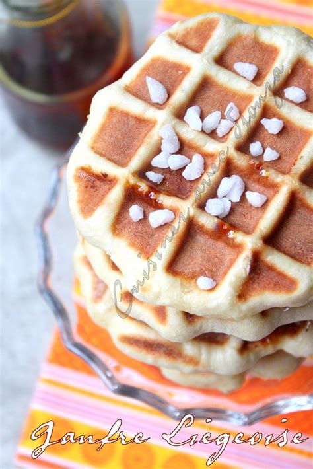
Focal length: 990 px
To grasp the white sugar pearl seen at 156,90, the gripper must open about 6 mm.
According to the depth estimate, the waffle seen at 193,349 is 409 mm from the camera.
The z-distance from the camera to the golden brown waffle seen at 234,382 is 436 mm.
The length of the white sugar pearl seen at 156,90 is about 13 mm.
